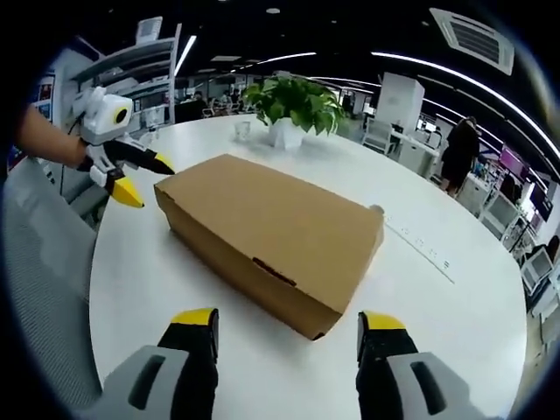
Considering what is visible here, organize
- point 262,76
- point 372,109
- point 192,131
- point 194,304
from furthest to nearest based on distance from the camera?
point 262,76 > point 372,109 > point 192,131 > point 194,304

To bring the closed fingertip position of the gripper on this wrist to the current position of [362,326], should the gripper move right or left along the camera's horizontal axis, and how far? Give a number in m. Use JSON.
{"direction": "right", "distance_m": 0.030}

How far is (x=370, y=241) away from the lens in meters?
0.177

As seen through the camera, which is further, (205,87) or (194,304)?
(205,87)

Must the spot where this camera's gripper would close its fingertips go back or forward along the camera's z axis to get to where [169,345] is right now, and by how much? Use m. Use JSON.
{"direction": "back", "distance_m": 0.077}

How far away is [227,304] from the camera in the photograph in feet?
0.660

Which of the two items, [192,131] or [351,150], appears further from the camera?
[192,131]

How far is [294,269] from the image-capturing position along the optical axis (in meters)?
0.141

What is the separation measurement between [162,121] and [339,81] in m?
5.950

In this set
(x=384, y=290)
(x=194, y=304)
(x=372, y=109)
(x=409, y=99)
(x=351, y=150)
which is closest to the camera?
(x=194, y=304)

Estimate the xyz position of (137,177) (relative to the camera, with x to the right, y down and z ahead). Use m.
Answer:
(-0.472, -0.153, 0.429)

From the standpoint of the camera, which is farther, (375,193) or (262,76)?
(262,76)

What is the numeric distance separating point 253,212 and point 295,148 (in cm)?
58.7

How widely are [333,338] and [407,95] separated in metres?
5.798

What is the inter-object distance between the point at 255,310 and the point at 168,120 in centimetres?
250.8

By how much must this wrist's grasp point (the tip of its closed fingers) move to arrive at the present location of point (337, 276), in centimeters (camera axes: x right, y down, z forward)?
(2.9, -1.5, 1.2)

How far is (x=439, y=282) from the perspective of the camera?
0.247m

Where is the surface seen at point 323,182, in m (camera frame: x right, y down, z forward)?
(0.097, -0.115, 0.479)

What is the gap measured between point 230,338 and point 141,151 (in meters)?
0.302

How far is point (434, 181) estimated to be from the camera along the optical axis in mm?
2114

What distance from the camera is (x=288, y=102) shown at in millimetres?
518

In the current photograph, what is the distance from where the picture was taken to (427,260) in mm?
290

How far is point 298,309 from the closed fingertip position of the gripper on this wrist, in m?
0.025

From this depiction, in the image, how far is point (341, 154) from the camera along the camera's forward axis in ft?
2.383

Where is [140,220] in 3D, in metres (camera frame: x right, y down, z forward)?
(-0.299, -0.011, 0.290)

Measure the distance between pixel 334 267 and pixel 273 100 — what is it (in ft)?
1.958

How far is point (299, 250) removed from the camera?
157 mm
